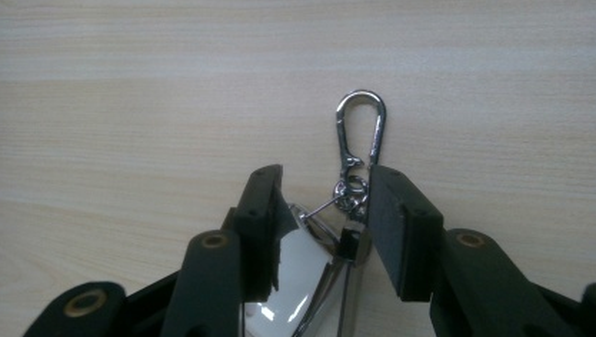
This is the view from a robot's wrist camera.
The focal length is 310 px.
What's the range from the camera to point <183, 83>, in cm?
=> 16.6 centimeters.
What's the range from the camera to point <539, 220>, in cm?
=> 12.2 centimeters.
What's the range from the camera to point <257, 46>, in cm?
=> 15.4 centimeters.
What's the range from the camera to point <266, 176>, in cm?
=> 9.4 centimeters.
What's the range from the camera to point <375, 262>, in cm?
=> 14.0 centimeters.
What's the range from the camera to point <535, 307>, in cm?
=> 5.1 centimeters.
